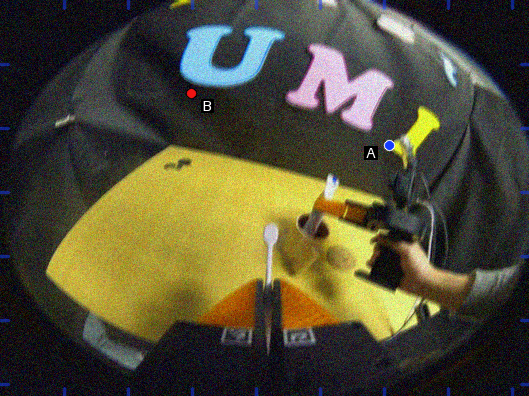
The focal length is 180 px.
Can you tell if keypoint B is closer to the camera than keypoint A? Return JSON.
{"result": true}
